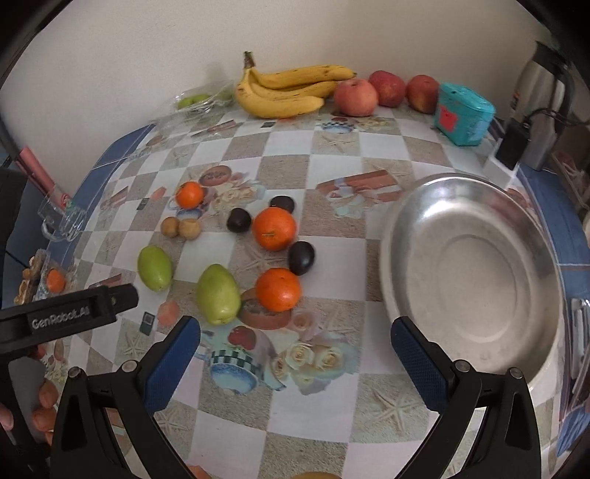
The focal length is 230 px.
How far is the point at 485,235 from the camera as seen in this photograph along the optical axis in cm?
18.5

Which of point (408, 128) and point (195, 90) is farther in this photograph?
point (195, 90)

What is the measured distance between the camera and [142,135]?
18.22 inches

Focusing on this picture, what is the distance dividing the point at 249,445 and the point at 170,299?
164 mm

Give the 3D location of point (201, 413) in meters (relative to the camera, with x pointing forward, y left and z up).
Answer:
(0.151, 0.082, -0.143)

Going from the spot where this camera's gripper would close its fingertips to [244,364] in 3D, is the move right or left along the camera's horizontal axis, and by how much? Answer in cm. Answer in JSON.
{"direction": "left", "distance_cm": 4.2}

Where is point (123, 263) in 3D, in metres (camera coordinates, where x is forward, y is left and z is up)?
(0.248, 0.236, -0.014)

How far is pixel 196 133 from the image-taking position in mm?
370

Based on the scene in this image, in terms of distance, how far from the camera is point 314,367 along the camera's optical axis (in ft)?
0.53

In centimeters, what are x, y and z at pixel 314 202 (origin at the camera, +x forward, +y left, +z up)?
(23.8, -2.2, 5.4)

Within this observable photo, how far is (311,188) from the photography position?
248mm

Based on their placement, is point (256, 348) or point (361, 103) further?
point (361, 103)

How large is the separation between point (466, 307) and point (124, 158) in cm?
70.1

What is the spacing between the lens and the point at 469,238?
188mm

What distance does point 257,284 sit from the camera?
178 millimetres

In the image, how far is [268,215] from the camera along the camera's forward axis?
0.643ft

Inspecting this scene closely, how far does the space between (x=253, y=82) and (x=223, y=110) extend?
106 millimetres

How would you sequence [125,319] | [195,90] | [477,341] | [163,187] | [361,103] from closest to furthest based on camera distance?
[477,341] → [125,319] → [361,103] → [163,187] → [195,90]

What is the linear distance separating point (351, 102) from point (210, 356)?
378mm

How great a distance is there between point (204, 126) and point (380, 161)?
346mm

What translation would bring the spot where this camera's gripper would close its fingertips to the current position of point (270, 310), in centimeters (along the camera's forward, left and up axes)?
(4.8, 2.0, -1.0)

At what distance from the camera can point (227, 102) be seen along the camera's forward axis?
1.256ft

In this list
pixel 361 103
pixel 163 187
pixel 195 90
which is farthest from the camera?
pixel 195 90

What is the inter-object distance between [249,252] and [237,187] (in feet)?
0.32

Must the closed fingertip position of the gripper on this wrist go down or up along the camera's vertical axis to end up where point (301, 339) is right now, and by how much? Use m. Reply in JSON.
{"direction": "down", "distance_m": 0.034}

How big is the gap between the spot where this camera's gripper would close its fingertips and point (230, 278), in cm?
7.8

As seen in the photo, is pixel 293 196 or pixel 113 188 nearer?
pixel 293 196
